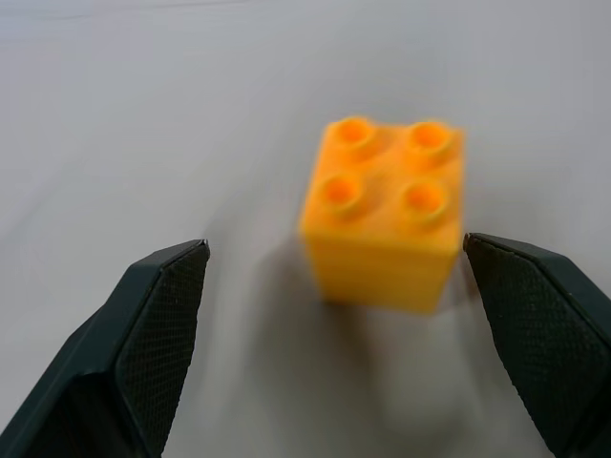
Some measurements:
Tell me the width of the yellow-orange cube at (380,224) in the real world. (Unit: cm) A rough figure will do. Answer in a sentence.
The span of the yellow-orange cube at (380,224) from edge to edge is 3 cm.
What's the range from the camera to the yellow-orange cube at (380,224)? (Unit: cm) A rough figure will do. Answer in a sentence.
In camera coordinates, the yellow-orange cube at (380,224) has a depth of 8 cm.
